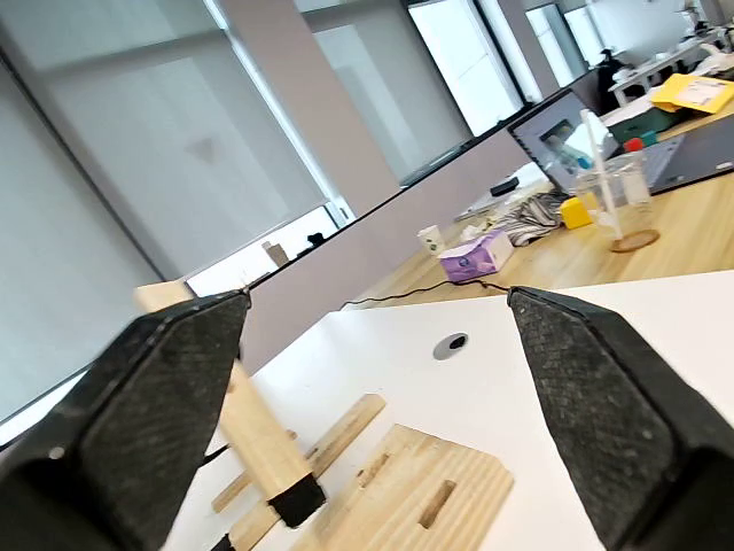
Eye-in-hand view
Prompt: Which sits further from the lens, the surface at (692, 207) or the surface at (161, 319)? Answer in a sentence.
Response: The surface at (692, 207), it's more distant.

Prompt: What's the camera's distance to the surface at (556, 282)? Tell me briefly.
Response: 0.555 meters, roughly.

Prompt: For this image, determine the depth of the surface at (180, 311). Tell me briefly.
Response: 0.072 meters from the camera.

Prompt: Find the difference in distance from the camera, the surface at (642, 276) versus the surface at (201, 421). Tell me briefly.
Response: by 0.366 meters

Prompt: Find the depth of the surface at (366, 413). Tell me briefly.
Response: Looks like 0.467 meters.

Prompt: Please compute the straight-line distance between the surface at (201, 421) and the surface at (180, 311). Tell me briefly.
Response: Roughly 0.024 meters in a straight line.

